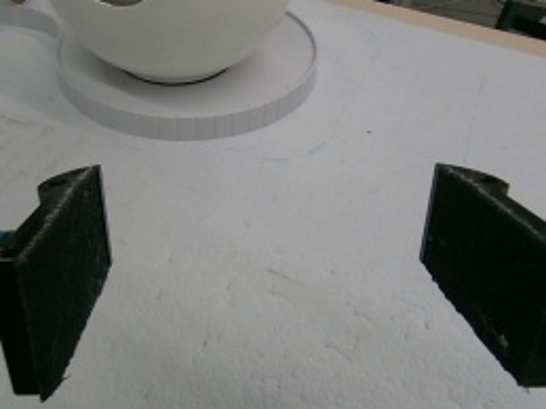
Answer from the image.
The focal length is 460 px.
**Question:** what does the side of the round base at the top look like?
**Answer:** it has thin vertical lines running all the way along its edge.

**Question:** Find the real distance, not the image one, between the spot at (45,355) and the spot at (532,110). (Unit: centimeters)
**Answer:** approximately 30.9 cm

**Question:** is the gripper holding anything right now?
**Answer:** no, its jaws are open with nothing between them.

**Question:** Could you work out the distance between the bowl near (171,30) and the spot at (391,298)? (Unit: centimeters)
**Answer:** approximately 15.5 cm

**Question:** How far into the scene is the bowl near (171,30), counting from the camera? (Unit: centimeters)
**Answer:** approximately 21.3 cm

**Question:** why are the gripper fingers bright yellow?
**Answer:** they aren't, they're black

